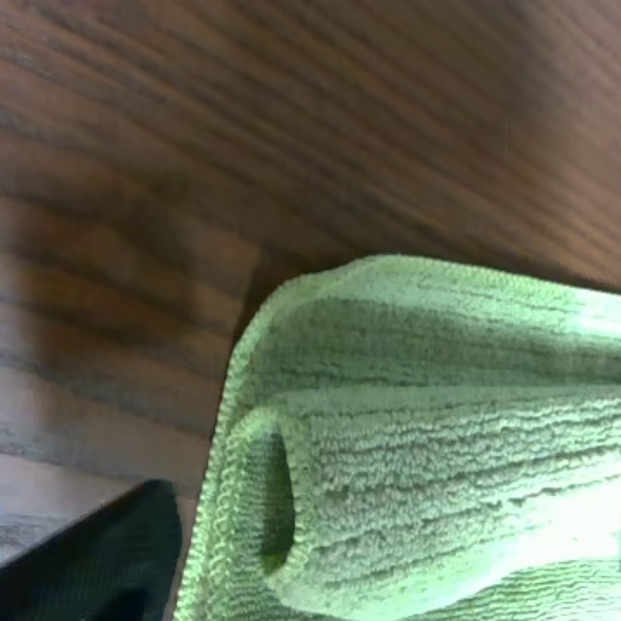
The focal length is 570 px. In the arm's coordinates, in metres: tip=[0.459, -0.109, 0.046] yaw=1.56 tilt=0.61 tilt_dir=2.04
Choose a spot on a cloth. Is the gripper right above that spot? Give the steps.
Cloth: at (533, 434)
Going straight down, the gripper lands at: (352, 478)
Gap right in the image: about 0.052 m
Gap up in the image: about -0.004 m
Image right, in the arm's axes = (cos(yaw), sin(yaw)) = (cos(1.56), sin(1.56)) = (0.011, 1.000)
Image up, in the arm's axes = (-sin(yaw), cos(yaw)) = (-1.000, 0.011)
Move = gap right * image right + gap up * image up = 0.052 * (0.011, 1.000) + (-0.004) * (-1.000, 0.011) = (0.005, 0.052) m
Target = tip + move = (0.459, -0.109) + (0.005, 0.052) = (0.464, -0.057) m
Length of the move = sqrt(0.005^2 + 0.052^2) = 0.052 m
Lined up (within 0.02 m)? 0.052 >= 0.02, so no
